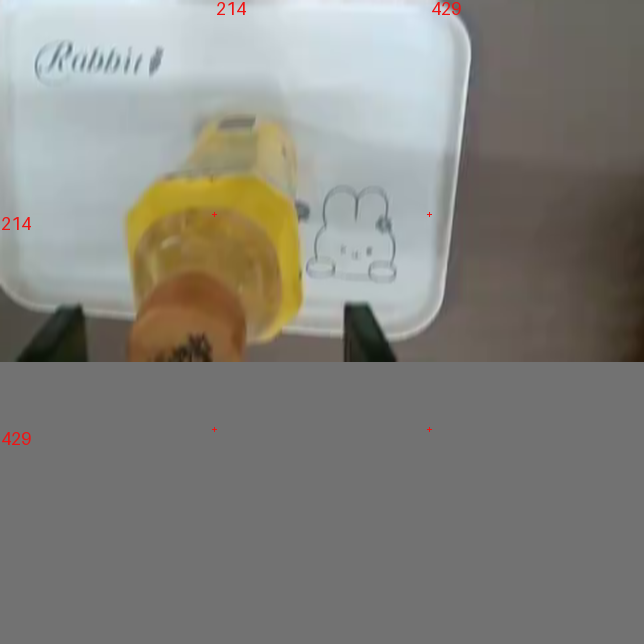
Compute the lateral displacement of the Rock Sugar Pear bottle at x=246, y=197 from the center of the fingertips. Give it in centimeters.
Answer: 0.9 centimetres right
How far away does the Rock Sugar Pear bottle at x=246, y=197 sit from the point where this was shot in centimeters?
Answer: 16.7 centimetres
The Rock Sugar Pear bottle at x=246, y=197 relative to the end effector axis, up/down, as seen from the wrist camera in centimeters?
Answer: 3.3 centimetres up
